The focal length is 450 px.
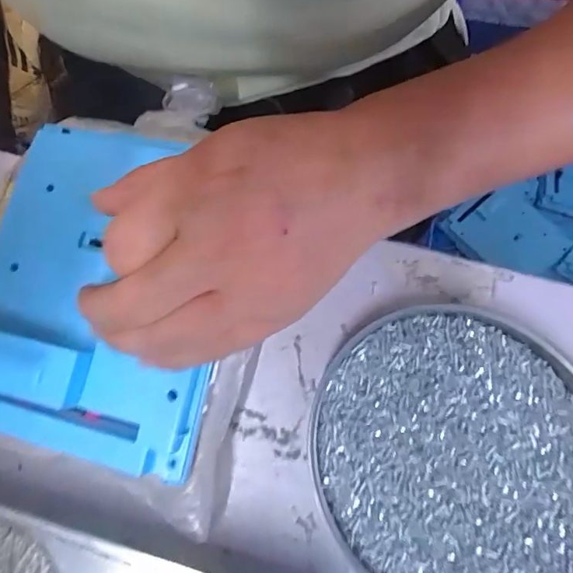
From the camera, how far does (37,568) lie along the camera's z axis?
238mm

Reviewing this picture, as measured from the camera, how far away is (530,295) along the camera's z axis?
10.62 inches

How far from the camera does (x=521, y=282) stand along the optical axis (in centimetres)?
27.1

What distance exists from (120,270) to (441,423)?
181 millimetres

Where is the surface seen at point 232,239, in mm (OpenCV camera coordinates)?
(-19, -17, 151)

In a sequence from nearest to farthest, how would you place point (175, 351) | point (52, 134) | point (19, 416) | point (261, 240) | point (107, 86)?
point (261, 240) < point (175, 351) < point (19, 416) < point (52, 134) < point (107, 86)

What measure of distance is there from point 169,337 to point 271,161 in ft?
0.24

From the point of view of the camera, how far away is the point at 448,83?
18.8cm

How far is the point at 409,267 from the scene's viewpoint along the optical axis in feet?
0.90

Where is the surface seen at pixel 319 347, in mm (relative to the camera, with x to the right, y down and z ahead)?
(17, 32, 265)

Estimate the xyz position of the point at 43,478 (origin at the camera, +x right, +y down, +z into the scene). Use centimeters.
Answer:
(-13.5, 10.4, 25.1)

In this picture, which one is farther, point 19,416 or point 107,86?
point 107,86

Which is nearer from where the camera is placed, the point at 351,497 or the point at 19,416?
the point at 19,416

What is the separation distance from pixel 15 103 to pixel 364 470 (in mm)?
696

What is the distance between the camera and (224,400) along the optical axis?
0.757ft

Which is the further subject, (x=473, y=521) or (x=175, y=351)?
(x=473, y=521)

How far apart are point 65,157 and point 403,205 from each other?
0.576 feet

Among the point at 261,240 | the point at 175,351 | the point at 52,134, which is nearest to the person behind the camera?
the point at 261,240

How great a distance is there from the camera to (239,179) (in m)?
0.15

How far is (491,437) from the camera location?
247mm

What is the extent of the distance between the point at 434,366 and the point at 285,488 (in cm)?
10.0

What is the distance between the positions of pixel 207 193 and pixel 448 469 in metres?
0.19

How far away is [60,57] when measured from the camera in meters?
0.59
